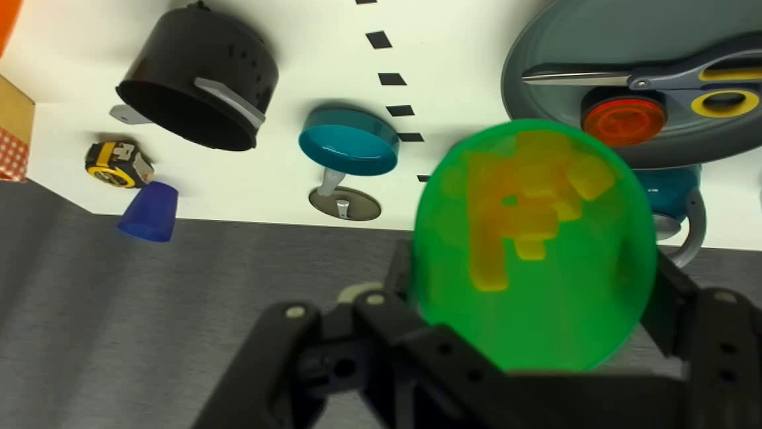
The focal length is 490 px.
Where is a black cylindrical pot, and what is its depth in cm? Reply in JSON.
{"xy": [206, 59], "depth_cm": 38.1}
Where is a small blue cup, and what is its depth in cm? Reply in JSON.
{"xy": [151, 212], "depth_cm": 70.1}
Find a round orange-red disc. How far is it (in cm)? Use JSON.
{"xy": [625, 122], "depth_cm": 43.1}
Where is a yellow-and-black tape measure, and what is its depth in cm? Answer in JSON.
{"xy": [118, 164], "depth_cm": 60.4}
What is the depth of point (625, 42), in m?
0.375
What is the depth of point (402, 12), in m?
0.390
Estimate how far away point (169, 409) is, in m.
1.044
